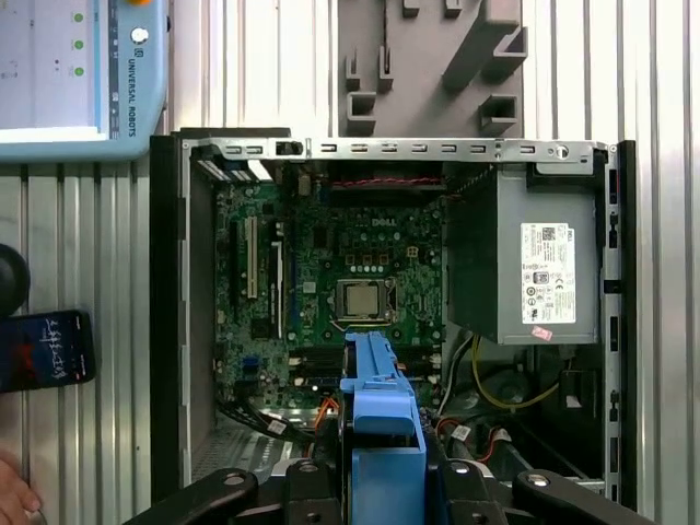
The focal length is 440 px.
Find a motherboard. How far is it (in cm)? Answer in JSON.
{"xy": [312, 270], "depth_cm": 46.6}
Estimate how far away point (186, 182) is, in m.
0.314
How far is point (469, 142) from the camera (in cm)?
31.7
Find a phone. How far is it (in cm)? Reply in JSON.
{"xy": [47, 350], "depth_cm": 45.8}
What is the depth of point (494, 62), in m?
0.459
